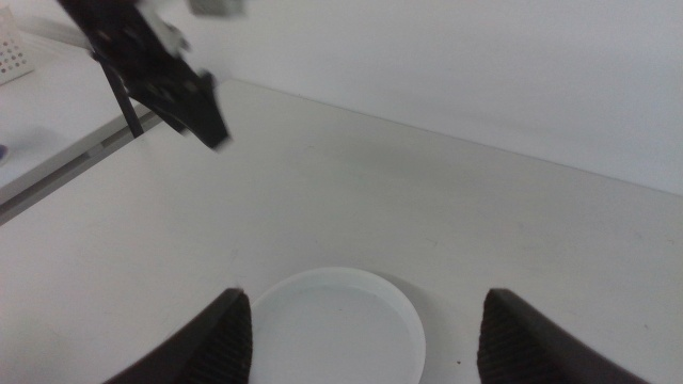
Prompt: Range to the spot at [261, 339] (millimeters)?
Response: About 499 millimeters.

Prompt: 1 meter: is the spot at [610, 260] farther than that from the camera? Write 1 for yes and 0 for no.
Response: 0

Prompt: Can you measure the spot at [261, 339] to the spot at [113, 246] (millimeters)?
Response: Somewhere around 267 millimeters.

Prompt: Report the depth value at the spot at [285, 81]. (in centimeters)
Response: The spot at [285, 81] sits about 89.8 centimeters away.

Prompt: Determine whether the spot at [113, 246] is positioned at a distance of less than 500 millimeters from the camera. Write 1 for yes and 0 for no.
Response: 0

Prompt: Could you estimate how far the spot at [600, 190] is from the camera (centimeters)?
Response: Maybe 62.2 centimeters.

